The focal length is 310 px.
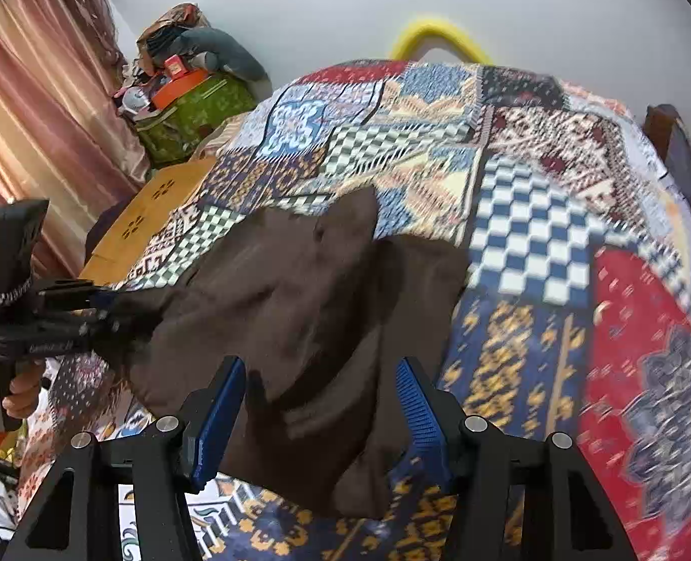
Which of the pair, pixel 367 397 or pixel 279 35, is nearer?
pixel 367 397

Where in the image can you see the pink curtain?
(2, 146)

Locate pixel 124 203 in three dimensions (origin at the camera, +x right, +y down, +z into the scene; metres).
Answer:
(-0.845, -0.309, 0.954)

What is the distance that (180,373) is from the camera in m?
0.17

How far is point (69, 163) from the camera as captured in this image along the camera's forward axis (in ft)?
3.42

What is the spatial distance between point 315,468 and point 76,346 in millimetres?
168

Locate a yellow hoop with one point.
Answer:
(434,30)

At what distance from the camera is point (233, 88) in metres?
1.30

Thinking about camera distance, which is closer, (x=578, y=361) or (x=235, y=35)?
(x=578, y=361)

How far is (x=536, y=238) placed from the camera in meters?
0.18

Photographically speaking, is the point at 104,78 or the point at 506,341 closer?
the point at 506,341

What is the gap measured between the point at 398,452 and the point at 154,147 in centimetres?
186.6

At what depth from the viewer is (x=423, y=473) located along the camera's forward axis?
0.13m

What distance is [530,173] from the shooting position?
0.703ft

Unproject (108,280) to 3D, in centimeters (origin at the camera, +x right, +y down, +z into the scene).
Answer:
(-52.2, -0.3, 54.1)

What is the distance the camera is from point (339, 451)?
130 mm

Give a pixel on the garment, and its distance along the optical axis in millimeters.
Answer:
[308,307], 145 millimeters

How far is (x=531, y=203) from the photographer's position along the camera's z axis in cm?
19.3

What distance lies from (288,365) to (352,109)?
1.515 ft

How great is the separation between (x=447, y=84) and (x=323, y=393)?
1.660 feet
